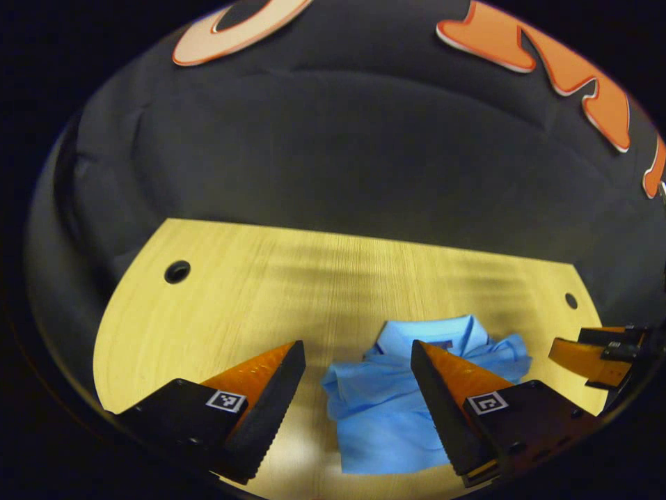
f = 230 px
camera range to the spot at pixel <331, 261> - 37.7 cm
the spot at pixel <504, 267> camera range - 37.0 cm
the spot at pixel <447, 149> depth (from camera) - 24.5 cm
